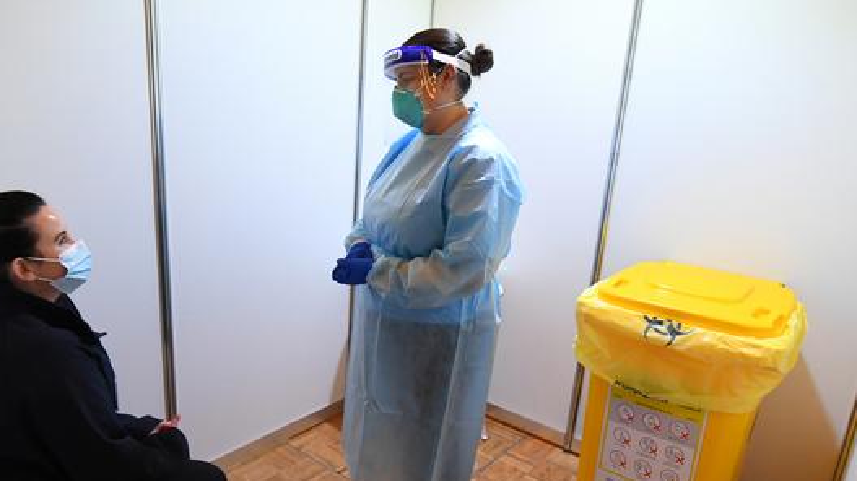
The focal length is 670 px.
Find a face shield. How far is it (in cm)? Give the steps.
Location: (417, 80)
Opposite edges: (405, 122), (425, 46)
Apparent span = √((425 − 405)² + (122 − 46)²) = 79 px
Real span ≈ 21.2 cm
Distance = focal length × real span ÷ apparent span = 670 × 21.2 ÷ 79 = 179.8 cm
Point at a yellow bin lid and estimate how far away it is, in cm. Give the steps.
Location: (703, 298)
Opposite edges: (600, 283), (792, 311)
Apparent span = √((792 − 600)² + (311 − 283)²) = 194 px
Real span ≈ 56.1 cm
Distance = focal length × real span ÷ apparent span = 670 × 56.1 ÷ 194 = 193.7 cm
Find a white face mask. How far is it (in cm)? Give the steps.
Location: (72, 267)
Opposite edges: (54, 286), (88, 247)
Apparent span = √((88 − 54)² + (286 − 247)²) = 52 px
Real span ≈ 12.5 cm
Distance = focal length × real span ÷ apparent span = 670 × 12.5 ÷ 52 = 161.1 cm
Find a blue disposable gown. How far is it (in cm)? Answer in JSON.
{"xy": [428, 309], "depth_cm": 181.0}
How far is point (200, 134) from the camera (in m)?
2.20
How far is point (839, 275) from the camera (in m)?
2.10
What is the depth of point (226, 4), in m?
2.19
